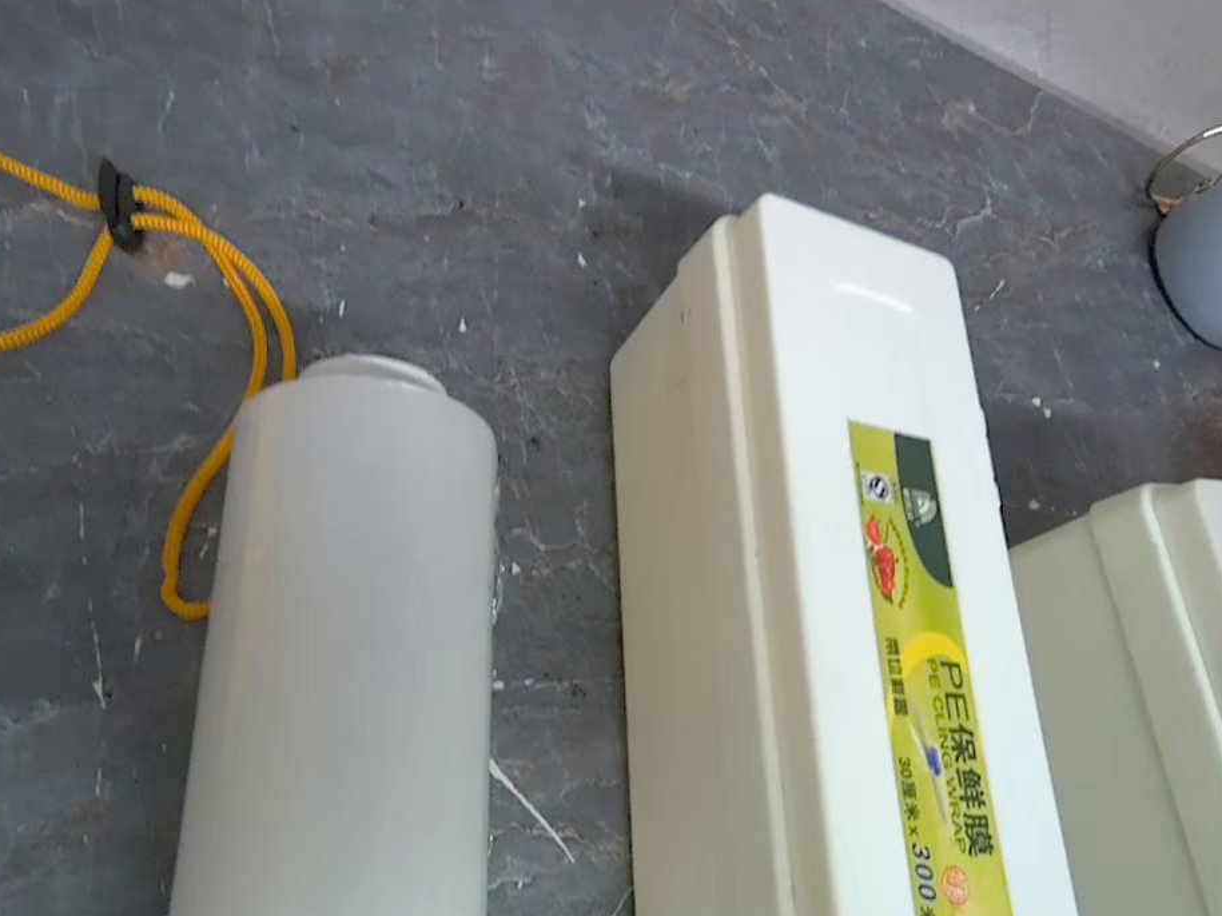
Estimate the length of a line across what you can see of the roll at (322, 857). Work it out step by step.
Real size ≈ 6.2 cm
Endpoints: (177, 853), (486, 862)
Size in pixels = √((486 − 177)² + (862 − 853)²) = 309 px
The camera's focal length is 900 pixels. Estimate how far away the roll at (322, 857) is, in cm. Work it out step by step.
Distance from the camera = focal length × real size ÷ size in pixels = 900 × 6.2 ÷ 309 = 18.1 cm
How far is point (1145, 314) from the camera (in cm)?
48.4
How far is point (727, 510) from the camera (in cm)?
22.4
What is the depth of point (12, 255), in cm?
24.3
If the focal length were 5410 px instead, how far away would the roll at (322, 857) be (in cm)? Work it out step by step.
Distance from the camera = focal length × real size ÷ size in pixels = 5410 × 6.2 ÷ 309 = 108.6 cm
